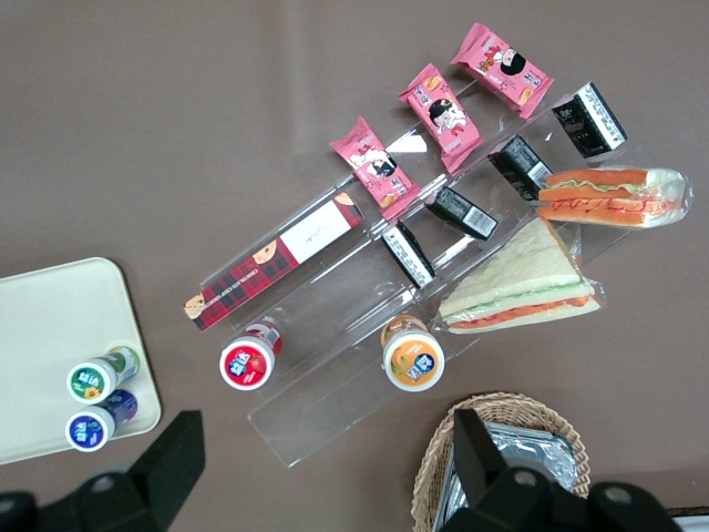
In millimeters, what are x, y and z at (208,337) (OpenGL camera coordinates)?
(-219, -103, -619)

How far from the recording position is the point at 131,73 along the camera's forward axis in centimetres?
57.8

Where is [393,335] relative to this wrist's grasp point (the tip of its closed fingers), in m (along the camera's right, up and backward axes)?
(0.042, -0.012, -0.251)

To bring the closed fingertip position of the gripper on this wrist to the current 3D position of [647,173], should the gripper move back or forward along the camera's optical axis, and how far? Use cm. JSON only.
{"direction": "forward", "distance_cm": 19.8}

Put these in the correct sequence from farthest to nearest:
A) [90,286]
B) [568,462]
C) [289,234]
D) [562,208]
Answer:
[90,286], [568,462], [289,234], [562,208]

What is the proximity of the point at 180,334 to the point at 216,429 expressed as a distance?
154mm

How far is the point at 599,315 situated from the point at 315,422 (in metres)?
0.447

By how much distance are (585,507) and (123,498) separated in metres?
0.101

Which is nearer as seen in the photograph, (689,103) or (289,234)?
(289,234)

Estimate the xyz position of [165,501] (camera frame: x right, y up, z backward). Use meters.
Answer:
(-0.051, -0.061, -0.110)

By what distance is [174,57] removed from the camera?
22.67 inches

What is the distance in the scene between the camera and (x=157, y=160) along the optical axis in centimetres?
59.1

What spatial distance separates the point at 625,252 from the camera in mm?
609

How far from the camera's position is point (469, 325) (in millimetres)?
434

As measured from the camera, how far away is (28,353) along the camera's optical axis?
2.029 feet

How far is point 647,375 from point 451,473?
33.4 centimetres

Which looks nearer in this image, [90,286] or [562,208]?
[562,208]

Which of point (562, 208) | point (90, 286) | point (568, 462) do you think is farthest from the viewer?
point (90, 286)

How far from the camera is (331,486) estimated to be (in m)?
0.646

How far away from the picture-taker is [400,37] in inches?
22.62

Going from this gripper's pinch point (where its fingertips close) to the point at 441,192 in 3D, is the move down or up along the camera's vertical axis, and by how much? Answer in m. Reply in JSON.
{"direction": "up", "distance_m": 0.133}

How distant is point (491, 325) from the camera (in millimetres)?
422

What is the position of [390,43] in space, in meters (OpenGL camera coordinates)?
(0.042, 0.302, -0.575)

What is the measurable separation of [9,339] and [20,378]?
0.196 feet

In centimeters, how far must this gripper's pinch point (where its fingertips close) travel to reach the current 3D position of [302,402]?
50.4

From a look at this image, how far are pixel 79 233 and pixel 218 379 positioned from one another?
0.945ft
